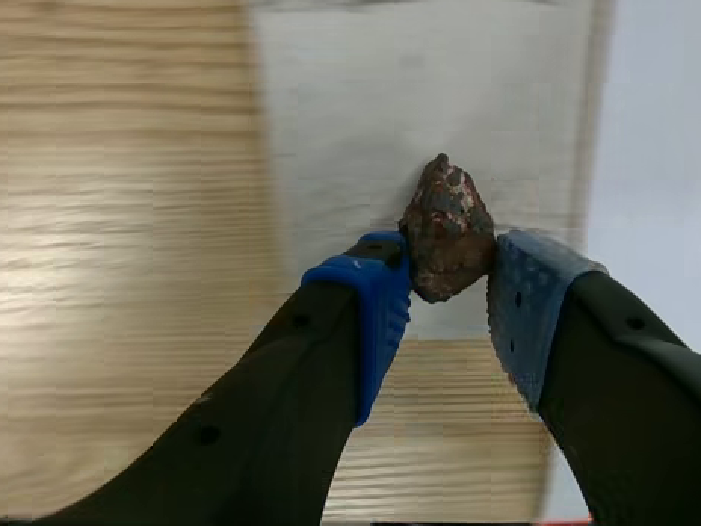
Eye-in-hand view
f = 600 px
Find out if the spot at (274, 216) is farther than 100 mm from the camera Yes.
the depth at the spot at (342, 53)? About 104 mm.
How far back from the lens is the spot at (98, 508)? About 68 mm.
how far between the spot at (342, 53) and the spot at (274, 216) About 42 mm.
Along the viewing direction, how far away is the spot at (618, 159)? About 119 mm.
